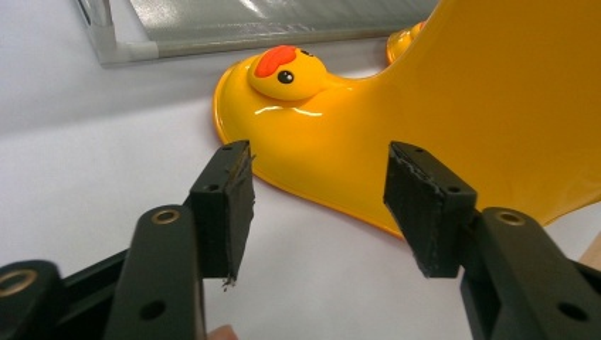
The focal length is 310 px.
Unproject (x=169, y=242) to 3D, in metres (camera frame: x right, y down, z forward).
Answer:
(-0.028, 0.016, 0.065)

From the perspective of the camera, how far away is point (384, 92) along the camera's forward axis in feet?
0.52

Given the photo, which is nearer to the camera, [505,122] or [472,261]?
[472,261]

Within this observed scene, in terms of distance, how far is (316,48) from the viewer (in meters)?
0.28

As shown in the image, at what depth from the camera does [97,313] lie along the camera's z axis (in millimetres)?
63

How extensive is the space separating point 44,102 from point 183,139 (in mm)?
73

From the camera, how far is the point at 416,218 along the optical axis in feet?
0.30

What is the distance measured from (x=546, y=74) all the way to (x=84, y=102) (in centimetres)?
23.0

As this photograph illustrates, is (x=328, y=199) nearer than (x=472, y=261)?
No

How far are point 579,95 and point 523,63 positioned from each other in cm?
2.5

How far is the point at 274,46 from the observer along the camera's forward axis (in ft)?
0.85

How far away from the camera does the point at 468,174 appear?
0.16m

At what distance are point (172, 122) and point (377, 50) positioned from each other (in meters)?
0.22

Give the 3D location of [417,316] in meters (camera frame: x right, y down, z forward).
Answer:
(0.067, 0.084, 0.173)

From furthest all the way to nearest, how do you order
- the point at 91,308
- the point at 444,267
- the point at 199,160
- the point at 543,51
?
the point at 199,160, the point at 543,51, the point at 444,267, the point at 91,308

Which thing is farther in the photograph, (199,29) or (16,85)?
(199,29)

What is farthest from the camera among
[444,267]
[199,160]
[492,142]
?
[199,160]

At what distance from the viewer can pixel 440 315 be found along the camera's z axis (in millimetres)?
179

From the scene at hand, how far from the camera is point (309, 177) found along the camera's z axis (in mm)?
176

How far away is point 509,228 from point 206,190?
0.235 ft

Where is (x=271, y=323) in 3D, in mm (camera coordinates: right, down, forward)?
(-13, 74, 146)

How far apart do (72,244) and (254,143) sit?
0.10 metres

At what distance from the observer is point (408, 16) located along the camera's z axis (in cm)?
38.6
